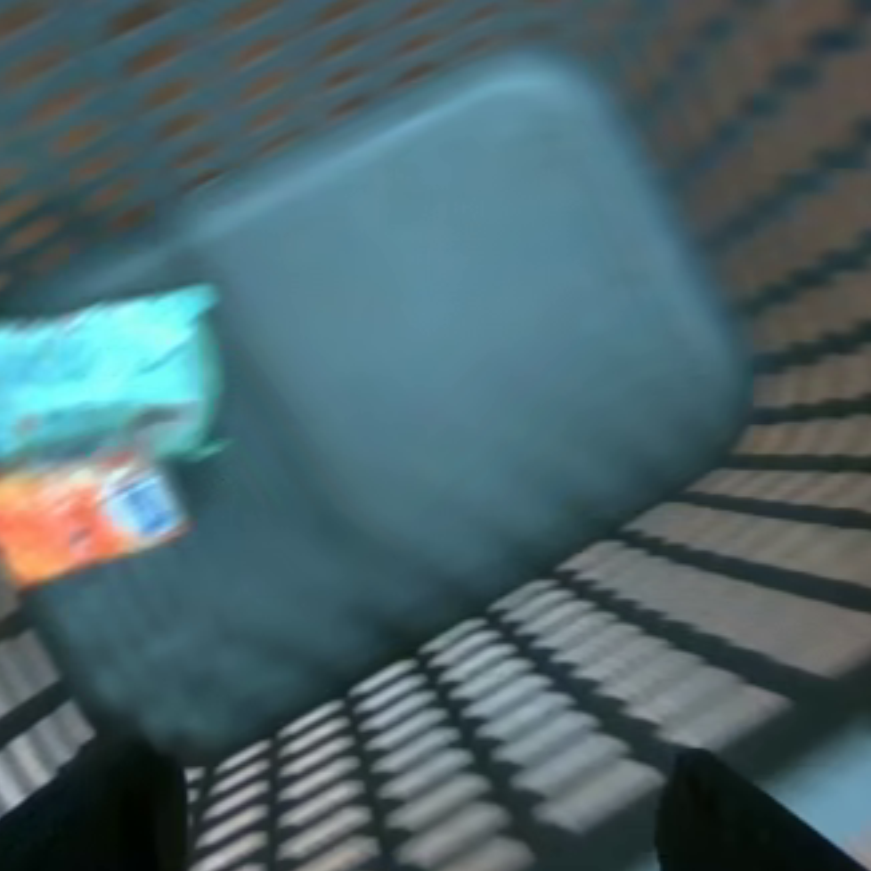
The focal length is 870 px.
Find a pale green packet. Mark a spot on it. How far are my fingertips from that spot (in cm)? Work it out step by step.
Where the fingertips would meet: pixel (407, 788), depth ≈ 9.5 cm
Pale green packet: pixel (86, 383), depth ≈ 37.2 cm
Ahead = object depth - fingertip depth = 37.2 - 9.5 = 27.7 cm
Right of the fingertips ≈ -14.1 cm
Down from the fingertips ≈ -7.6 cm
Straight-line distance = sqrt(ahead^2 + right^2 + down^2) = sqrt(27.7^2 + (-14.1)^2 + (-7.6)^2) = 32.0 cm
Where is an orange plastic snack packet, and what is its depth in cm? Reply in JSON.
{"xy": [65, 516], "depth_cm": 35.2}
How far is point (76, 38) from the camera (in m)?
0.262
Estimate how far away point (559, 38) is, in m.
0.414
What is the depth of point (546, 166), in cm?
42.6
